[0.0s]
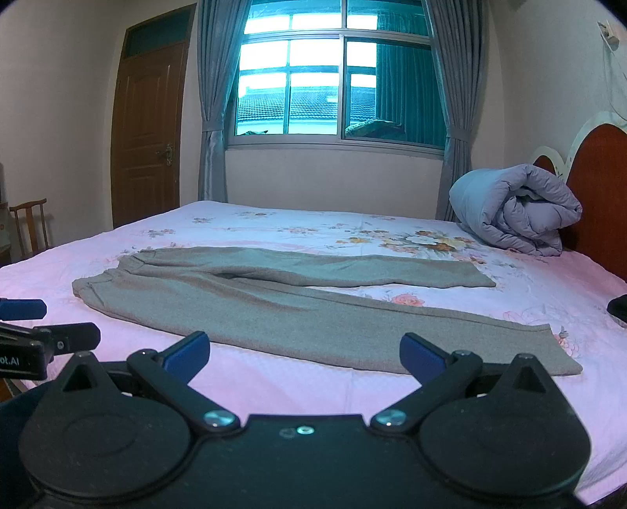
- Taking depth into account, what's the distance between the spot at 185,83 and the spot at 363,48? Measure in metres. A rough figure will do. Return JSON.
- {"value_m": 1.4}
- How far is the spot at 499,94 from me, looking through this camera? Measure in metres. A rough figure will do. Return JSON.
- {"value_m": 1.5}
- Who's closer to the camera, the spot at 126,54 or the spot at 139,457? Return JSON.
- {"value": "spot at 139,457"}
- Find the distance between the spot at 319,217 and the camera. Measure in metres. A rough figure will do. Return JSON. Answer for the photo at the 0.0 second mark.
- {"value_m": 1.3}
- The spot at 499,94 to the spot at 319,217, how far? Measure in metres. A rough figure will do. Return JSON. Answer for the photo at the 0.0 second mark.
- {"value_m": 1.7}
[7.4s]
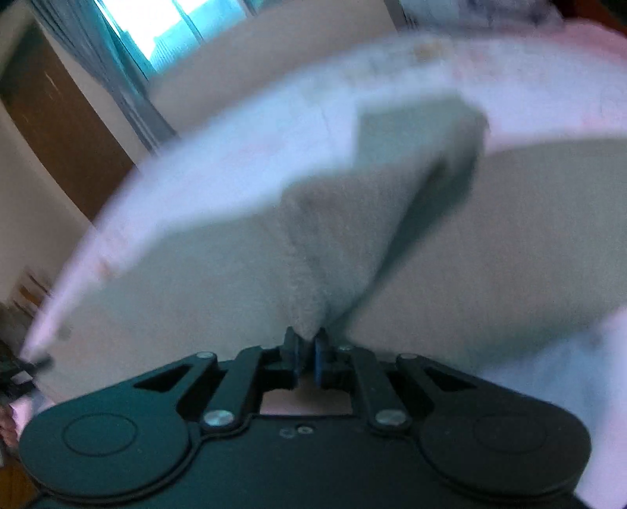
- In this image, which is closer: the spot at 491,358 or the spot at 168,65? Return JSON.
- {"value": "spot at 491,358"}
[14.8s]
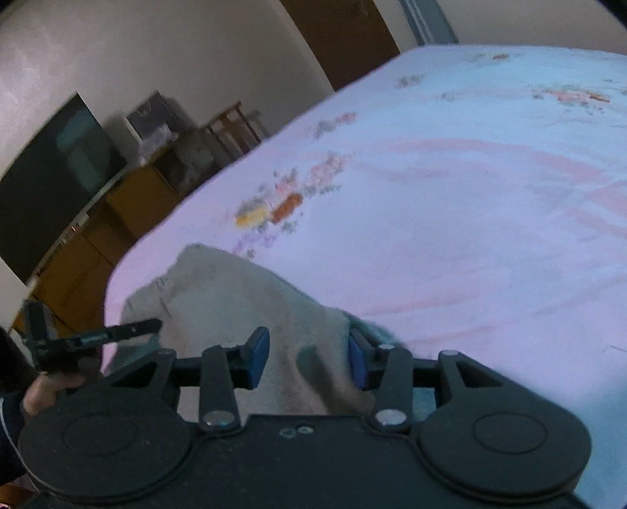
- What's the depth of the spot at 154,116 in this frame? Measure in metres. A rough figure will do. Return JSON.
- {"value_m": 1.5}
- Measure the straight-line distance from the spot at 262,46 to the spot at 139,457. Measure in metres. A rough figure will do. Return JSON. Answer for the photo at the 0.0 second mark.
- {"value_m": 2.5}
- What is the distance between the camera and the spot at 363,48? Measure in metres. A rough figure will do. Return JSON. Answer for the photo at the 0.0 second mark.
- {"value_m": 1.7}
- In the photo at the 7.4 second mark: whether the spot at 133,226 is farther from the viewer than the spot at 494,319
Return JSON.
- {"value": true}
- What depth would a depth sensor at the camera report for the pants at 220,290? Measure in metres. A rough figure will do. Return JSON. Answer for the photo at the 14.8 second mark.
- {"value_m": 0.3}
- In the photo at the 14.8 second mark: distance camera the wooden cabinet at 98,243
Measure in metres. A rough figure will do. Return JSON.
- {"value_m": 1.3}
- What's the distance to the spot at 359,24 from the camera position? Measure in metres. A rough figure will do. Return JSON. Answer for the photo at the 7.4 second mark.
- {"value_m": 1.2}
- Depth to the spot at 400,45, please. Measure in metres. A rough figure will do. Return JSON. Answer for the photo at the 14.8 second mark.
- {"value_m": 1.3}
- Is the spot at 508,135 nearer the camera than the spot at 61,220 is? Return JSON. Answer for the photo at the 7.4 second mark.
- {"value": true}
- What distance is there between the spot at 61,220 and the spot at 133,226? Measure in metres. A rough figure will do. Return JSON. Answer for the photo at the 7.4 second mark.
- {"value_m": 2.0}
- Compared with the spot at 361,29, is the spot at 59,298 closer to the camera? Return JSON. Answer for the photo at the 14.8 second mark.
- {"value": true}
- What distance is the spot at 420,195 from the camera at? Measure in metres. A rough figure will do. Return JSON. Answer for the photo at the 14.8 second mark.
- {"value_m": 0.3}
